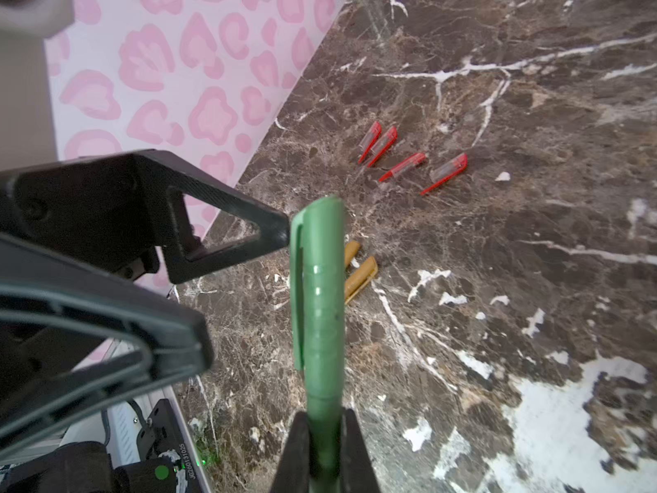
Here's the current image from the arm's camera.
- more remote of the dark green pen at column 324, row 410 and the surface at column 368, row 61: the surface at column 368, row 61
- depth at the surface at column 159, row 54: 40.9cm
- the surface at column 614, row 122 depth: 21.7cm
- the surface at column 577, row 395 distance from viewpoint: 18.0cm
- distance from camera to the surface at column 356, row 70: 40.2cm
- the surface at column 206, row 83 distance from lens: 46.2cm
- camera range to the surface at column 312, row 283: 8.2cm
